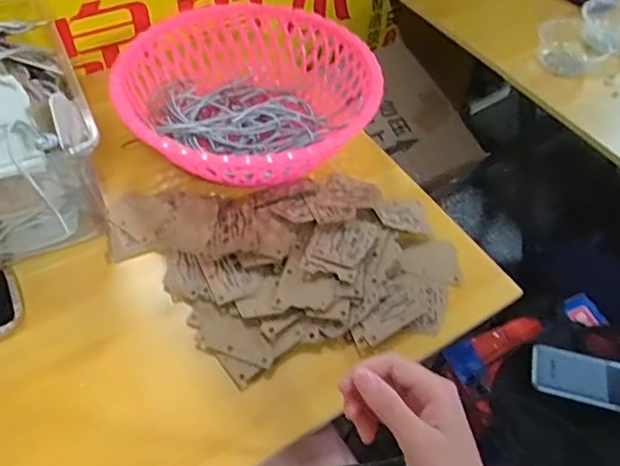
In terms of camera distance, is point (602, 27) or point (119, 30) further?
point (602, 27)

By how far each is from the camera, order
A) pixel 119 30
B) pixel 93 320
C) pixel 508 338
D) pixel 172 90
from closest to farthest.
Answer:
pixel 93 320 < pixel 508 338 < pixel 172 90 < pixel 119 30

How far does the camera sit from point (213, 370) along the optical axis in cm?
51.7

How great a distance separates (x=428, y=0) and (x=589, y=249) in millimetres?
676

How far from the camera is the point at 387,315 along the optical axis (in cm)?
55.3

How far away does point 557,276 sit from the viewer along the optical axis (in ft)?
4.281

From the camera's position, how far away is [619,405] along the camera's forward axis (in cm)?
52.4

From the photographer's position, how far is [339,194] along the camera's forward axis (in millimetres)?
631

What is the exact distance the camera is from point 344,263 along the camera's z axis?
0.558 meters

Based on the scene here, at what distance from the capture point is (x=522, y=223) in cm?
146.3

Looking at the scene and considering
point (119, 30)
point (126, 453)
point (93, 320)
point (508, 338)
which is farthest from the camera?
point (119, 30)

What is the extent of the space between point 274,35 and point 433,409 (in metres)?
0.586

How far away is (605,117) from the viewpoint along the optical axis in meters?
0.882

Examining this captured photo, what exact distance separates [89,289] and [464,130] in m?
0.753

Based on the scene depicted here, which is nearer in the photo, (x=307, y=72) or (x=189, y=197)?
(x=189, y=197)

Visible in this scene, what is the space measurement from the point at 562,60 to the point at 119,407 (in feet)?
2.723

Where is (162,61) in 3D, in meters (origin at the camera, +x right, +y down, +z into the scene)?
(-0.191, -0.224, 0.715)

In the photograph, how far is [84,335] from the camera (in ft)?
1.754

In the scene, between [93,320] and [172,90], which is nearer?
[93,320]

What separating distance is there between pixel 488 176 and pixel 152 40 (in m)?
1.021

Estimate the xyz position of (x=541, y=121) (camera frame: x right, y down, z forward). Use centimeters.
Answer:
(47.7, -23.0, 109.4)

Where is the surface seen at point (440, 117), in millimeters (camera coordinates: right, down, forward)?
(261, -229, 1069)

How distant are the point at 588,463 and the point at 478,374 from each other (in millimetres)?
133
